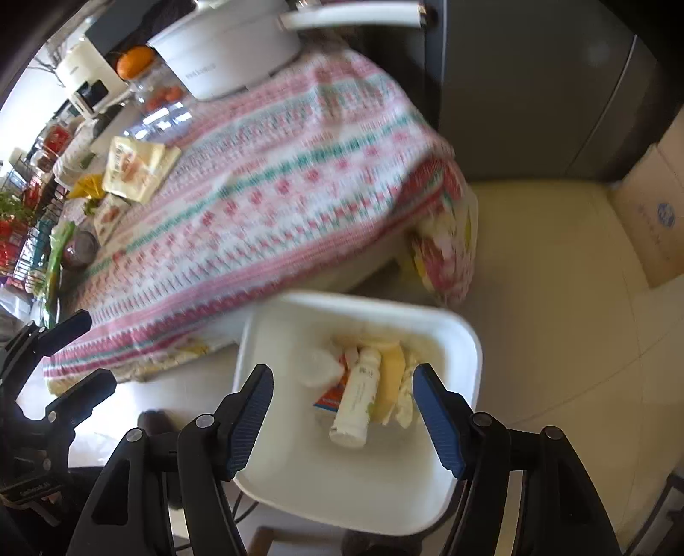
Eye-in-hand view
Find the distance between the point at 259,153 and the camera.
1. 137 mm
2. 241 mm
2
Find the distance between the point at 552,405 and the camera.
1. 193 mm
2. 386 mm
2
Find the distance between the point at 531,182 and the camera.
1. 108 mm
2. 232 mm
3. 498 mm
3
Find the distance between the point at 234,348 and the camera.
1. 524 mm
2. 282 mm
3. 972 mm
1
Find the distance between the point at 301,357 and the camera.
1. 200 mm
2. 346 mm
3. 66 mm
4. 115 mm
2
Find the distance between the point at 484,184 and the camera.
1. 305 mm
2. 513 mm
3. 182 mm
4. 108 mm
2
